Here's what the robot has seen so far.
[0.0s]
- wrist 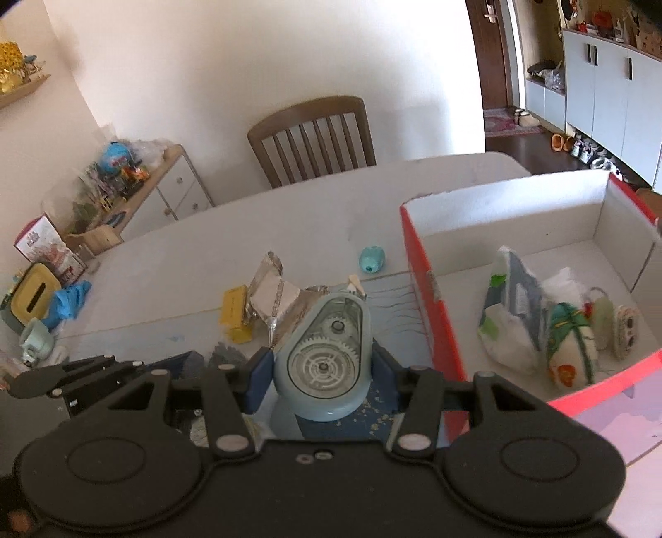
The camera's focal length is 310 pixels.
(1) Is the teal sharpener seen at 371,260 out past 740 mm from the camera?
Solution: No.
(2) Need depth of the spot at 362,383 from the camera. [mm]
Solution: 129 mm.
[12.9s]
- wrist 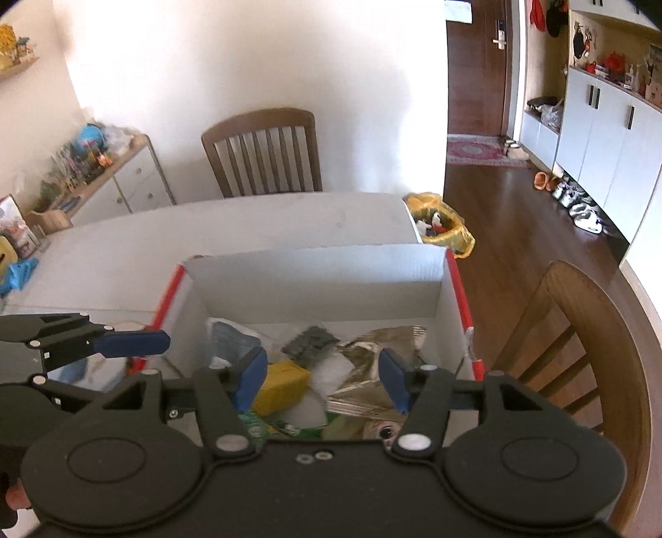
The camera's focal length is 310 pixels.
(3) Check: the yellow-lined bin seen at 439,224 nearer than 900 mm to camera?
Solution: No.
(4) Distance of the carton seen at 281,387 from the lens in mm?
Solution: 254 mm.
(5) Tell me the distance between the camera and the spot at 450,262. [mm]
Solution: 261 mm.
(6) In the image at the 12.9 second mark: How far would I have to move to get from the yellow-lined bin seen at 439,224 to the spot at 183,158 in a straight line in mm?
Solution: 1171 mm.
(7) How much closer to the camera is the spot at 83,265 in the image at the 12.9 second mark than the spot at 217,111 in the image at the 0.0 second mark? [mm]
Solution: 498 mm.
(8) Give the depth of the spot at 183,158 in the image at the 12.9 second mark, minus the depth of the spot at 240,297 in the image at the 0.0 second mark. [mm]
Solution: 830 mm.
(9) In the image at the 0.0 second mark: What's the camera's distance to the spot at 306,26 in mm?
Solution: 815 mm.
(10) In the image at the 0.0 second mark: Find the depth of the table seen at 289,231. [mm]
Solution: 494 mm.
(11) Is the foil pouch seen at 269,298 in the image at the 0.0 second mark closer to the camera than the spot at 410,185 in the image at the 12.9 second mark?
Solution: Yes.
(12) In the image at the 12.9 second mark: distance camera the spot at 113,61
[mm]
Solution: 814 mm.
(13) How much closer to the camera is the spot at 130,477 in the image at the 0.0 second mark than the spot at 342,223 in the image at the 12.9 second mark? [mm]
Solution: 455 mm.
